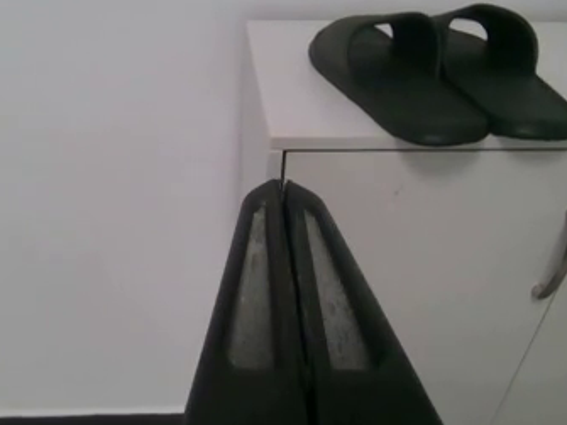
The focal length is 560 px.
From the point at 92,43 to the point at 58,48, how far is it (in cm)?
3.4

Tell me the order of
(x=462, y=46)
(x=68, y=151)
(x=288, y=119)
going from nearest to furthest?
(x=288, y=119) → (x=462, y=46) → (x=68, y=151)

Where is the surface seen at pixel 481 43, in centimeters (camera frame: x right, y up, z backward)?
(16.2, 14.1, -47.2)

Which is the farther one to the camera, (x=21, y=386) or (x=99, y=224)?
(x=21, y=386)

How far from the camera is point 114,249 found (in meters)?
0.667

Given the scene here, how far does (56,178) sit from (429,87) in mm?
423

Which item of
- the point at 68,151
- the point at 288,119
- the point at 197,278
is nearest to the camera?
the point at 288,119

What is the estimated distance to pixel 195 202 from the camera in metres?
0.646

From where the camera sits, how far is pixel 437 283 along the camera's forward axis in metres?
0.425

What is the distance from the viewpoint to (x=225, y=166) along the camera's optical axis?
2.056 ft

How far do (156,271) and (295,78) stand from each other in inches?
14.73

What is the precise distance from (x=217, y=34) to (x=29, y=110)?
0.703 ft

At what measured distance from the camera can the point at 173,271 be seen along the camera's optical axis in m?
0.698

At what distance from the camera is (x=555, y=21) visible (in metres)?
0.609

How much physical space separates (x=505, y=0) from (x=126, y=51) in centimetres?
39.4

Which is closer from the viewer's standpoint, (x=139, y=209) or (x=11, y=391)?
(x=139, y=209)

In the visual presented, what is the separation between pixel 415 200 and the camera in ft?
1.229

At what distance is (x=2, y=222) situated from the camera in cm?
62.3

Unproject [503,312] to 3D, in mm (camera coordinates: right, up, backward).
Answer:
(176, -81, -456)

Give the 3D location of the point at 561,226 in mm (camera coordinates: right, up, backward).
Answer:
(198, -10, -411)

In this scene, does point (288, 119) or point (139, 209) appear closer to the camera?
point (288, 119)

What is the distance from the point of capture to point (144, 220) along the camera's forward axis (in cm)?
65.0

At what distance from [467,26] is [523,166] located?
10.14 inches
